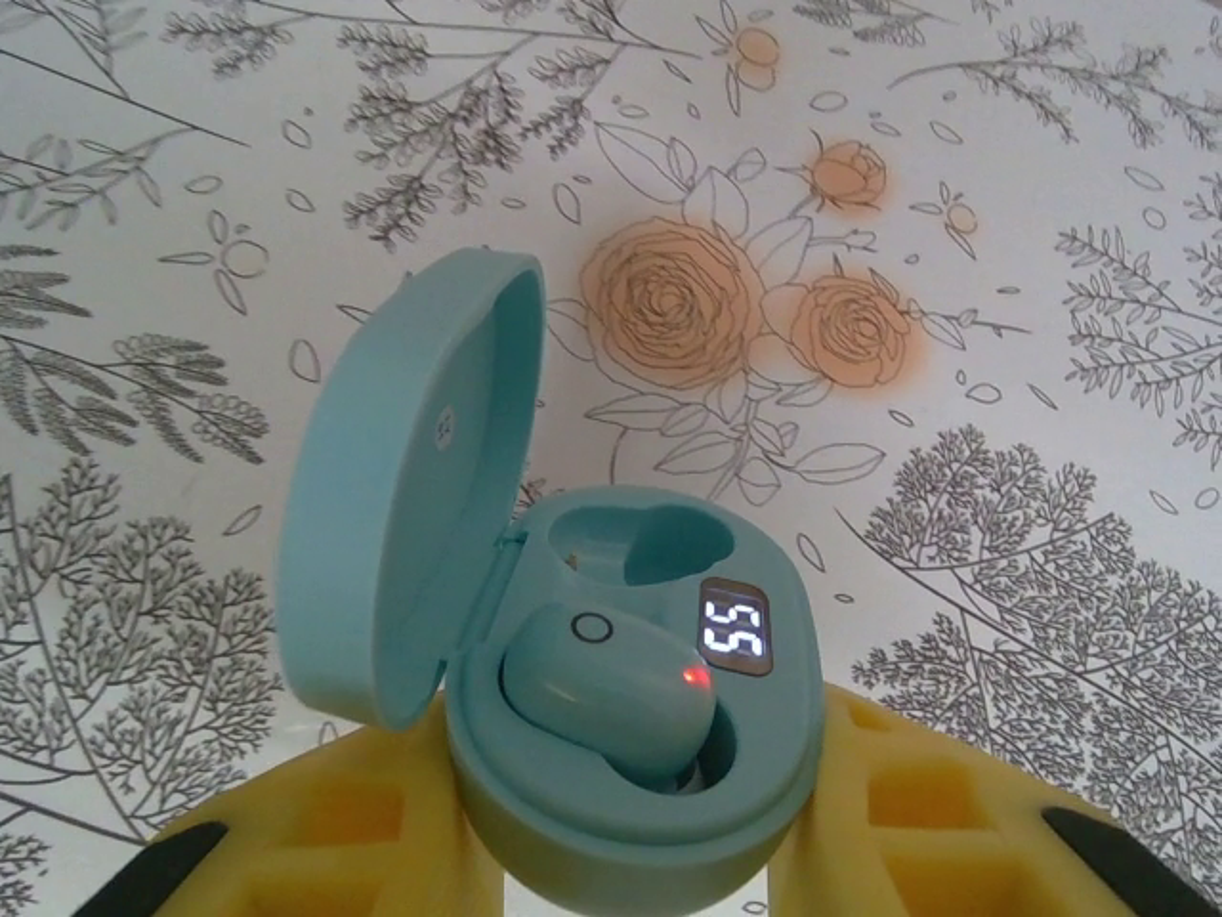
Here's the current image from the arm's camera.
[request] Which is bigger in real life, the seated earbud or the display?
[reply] the seated earbud
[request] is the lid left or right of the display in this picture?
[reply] left
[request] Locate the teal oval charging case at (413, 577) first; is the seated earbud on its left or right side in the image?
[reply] right
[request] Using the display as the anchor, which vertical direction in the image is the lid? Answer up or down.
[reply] up
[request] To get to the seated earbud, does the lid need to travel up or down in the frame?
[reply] down
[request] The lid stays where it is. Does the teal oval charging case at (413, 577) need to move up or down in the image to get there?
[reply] up
